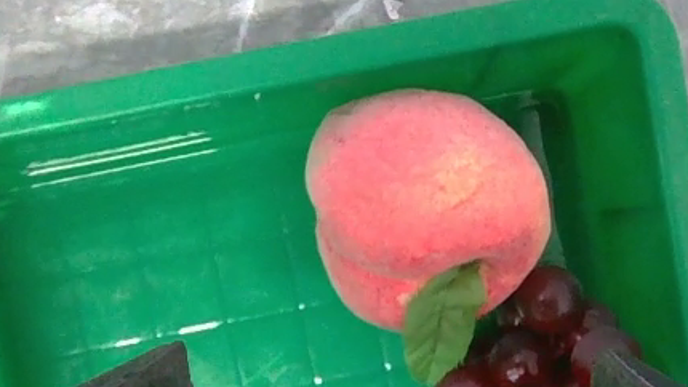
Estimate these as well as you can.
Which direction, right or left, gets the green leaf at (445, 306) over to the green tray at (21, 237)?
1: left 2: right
1
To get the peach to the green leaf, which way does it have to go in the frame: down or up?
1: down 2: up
1
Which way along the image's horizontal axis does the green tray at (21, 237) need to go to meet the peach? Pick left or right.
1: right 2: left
1
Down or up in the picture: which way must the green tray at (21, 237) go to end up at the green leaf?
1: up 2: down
2
